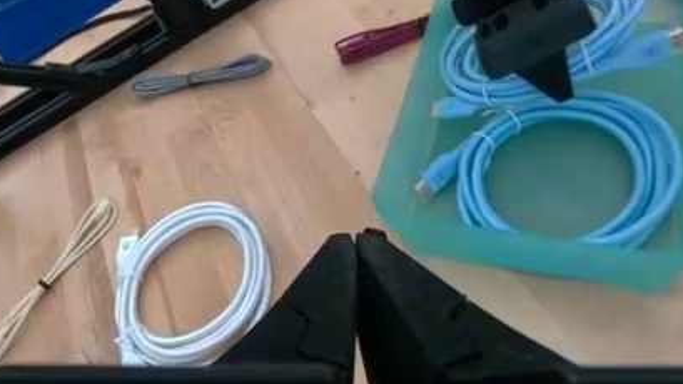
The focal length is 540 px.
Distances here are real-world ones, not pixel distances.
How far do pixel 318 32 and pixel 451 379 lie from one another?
55.0 cm

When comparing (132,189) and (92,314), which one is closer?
(92,314)

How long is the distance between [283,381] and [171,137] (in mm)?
551

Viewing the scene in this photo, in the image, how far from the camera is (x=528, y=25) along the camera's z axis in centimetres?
27.4

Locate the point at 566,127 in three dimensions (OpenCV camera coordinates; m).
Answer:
(0.169, -0.049, 0.420)

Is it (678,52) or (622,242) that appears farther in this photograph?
(678,52)

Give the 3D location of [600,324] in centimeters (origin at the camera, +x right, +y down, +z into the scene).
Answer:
(15.4, 7.9, 34.2)

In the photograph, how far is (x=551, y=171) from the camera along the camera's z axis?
1.328 ft

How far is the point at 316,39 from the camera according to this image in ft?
1.866

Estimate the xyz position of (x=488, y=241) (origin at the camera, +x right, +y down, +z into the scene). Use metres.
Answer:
(0.096, 0.032, 0.368)

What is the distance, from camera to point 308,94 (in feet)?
1.726

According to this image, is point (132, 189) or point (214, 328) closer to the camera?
point (214, 328)

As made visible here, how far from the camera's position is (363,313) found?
0.090m

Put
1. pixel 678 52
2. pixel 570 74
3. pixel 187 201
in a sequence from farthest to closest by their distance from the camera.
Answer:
pixel 187 201 → pixel 678 52 → pixel 570 74

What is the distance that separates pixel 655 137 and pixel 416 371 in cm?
37.3

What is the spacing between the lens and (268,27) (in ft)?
1.987

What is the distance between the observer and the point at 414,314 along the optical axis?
0.072 metres

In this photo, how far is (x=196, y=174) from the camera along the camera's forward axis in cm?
51.3

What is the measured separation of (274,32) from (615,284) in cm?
41.9

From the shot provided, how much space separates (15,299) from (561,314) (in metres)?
0.467

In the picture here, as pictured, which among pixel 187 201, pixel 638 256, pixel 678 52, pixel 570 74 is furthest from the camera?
pixel 187 201

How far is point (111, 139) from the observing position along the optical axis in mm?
582

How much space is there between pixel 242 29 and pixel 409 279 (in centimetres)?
58.6
